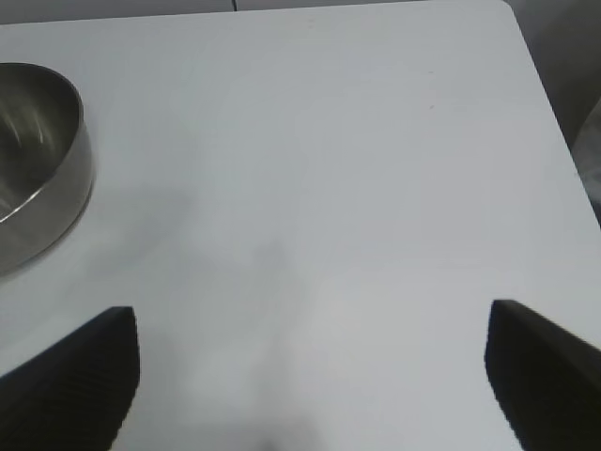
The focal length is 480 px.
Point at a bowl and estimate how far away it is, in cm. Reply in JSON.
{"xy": [44, 145], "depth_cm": 45.2}
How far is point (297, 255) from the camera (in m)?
0.388
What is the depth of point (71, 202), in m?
0.374
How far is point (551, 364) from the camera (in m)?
0.094
